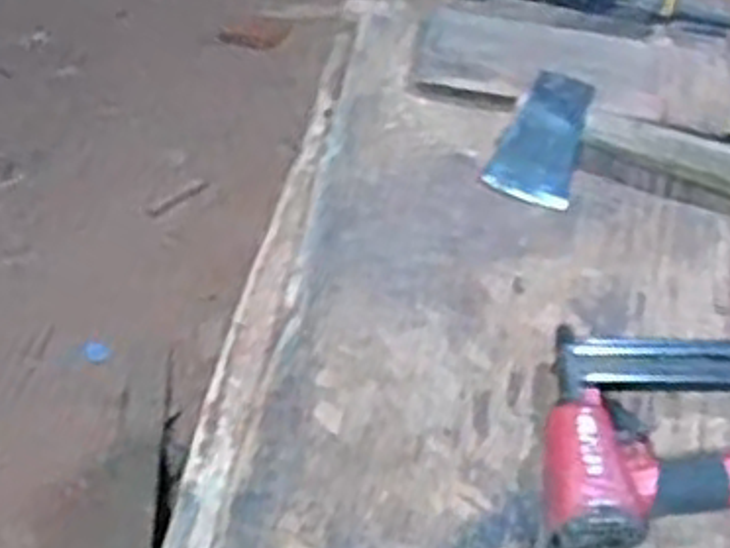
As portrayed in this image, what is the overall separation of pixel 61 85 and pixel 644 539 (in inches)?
64.89

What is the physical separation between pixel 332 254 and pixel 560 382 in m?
0.216

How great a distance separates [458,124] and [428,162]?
4.8 cm

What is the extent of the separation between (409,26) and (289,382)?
15.25 inches

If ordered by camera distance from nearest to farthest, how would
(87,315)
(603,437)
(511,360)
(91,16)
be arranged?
(603,437) < (511,360) < (87,315) < (91,16)

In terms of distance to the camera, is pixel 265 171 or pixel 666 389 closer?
pixel 666 389

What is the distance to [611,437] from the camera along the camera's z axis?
841 millimetres

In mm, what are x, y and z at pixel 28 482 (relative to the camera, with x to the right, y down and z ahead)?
(-478, 298, 1774)

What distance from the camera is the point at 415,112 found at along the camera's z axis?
106.0cm

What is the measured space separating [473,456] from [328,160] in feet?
1.002

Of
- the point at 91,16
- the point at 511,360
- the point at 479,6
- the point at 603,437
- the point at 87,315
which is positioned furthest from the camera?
the point at 91,16

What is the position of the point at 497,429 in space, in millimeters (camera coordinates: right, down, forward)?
(100, 116, 896)

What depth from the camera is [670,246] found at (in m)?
0.986

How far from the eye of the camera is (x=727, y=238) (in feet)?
3.247

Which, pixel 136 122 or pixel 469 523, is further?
pixel 136 122

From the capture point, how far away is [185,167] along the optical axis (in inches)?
83.34

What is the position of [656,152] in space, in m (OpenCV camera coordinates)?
(0.249, -0.104, 1.006)

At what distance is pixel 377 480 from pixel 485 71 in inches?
15.70

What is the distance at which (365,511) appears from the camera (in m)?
0.874

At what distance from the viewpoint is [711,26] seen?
3.699ft

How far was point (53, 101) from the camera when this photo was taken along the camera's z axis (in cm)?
217.1

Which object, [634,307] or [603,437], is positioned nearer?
[603,437]

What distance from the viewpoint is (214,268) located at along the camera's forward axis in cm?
211.6
